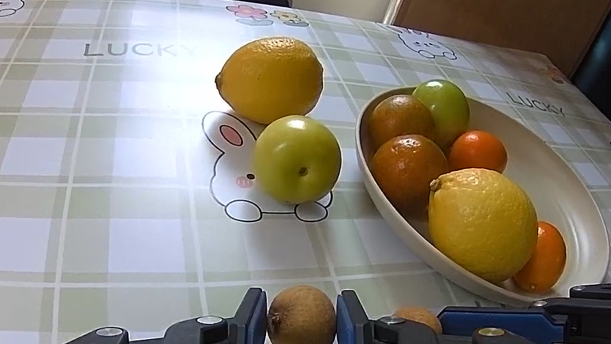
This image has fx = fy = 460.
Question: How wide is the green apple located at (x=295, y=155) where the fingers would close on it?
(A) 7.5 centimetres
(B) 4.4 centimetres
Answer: B

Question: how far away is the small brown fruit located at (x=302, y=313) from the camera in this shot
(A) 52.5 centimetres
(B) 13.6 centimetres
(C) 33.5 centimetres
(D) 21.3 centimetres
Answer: B

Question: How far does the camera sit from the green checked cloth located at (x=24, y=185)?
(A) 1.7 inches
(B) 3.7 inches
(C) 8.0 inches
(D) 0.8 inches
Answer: C

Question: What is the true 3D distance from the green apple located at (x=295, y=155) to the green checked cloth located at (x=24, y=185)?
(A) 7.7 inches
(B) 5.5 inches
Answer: B

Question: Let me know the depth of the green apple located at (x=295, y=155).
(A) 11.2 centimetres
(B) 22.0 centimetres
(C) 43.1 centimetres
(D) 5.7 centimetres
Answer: B

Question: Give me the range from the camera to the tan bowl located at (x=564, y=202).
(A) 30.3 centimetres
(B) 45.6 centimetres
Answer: A

